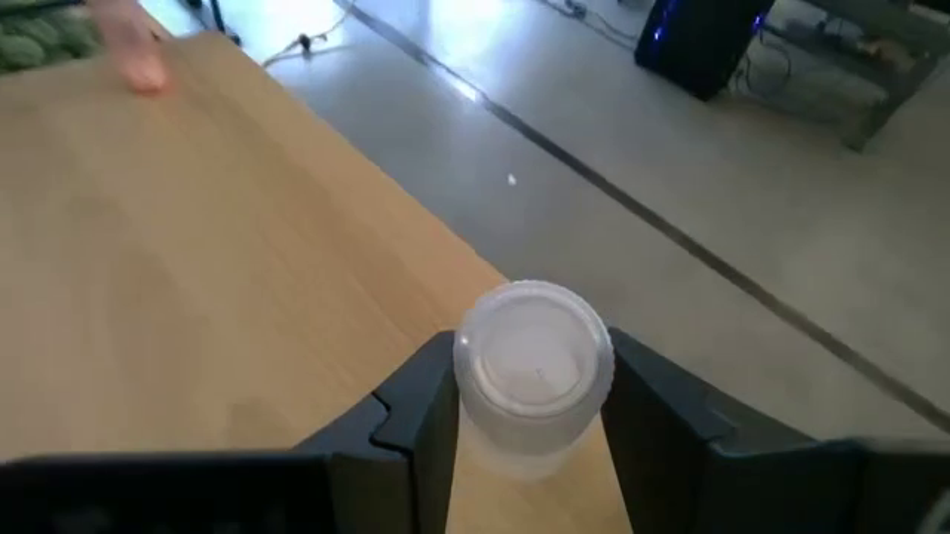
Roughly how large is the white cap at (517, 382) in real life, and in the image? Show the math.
Actual size ~ 3.3 cm
Endpoints: (480, 430), (583, 300)
Size in the image = sqrt((583 - 480)**2 + (430 - 300)**2) = 166 px
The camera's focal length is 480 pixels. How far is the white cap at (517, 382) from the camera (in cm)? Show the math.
Distance from the camera = focal length * actual size / size in the image = 480 * 3.3 / 166 = 9.5 cm
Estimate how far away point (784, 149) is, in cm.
224.7
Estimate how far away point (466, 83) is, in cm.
220.0
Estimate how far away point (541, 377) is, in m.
0.089
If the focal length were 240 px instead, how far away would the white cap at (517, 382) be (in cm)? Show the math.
Distance from the camera = focal length * actual size / size in the image = 240 * 3.3 / 166 = 4.8 cm
